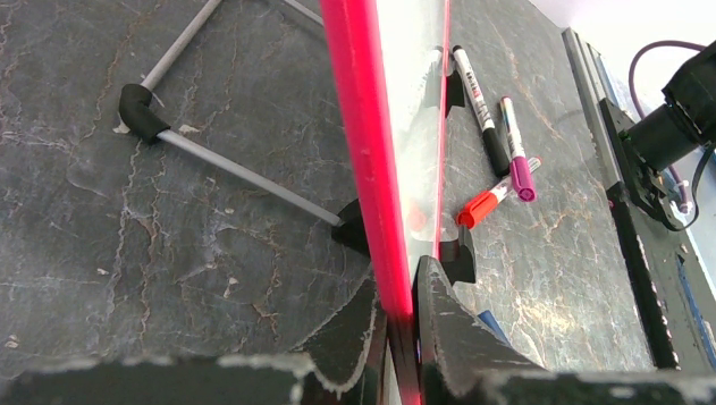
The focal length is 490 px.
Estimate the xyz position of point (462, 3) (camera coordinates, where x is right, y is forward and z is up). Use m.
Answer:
(0.113, 0.521, 0.214)

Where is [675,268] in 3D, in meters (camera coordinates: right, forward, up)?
(0.307, 0.442, -0.064)

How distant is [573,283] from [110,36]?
0.304m

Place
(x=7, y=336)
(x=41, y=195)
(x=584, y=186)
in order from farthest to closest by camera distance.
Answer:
(x=584, y=186) > (x=41, y=195) > (x=7, y=336)

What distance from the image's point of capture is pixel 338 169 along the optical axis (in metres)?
0.260

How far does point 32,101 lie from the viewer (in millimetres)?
189

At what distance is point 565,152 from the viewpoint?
45.4 centimetres

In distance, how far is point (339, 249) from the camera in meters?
0.229

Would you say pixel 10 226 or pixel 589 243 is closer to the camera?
pixel 10 226

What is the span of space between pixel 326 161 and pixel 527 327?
0.146m

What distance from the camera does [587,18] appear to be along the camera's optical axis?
75.4 cm

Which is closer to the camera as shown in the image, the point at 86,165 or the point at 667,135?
the point at 86,165

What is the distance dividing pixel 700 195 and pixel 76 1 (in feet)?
2.480

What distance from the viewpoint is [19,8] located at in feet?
0.684

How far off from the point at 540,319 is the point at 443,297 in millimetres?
198

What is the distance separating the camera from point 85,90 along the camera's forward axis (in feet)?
0.667

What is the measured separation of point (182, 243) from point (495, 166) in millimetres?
235

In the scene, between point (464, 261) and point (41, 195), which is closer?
point (41, 195)

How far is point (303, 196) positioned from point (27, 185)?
0.340 feet

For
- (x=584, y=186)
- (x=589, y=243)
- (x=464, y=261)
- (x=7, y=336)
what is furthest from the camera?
(x=584, y=186)

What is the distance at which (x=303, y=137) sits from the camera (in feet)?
0.848

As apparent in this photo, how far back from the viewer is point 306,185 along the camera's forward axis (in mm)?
241

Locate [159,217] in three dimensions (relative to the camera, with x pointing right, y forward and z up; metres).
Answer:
(-0.072, 0.190, -0.005)
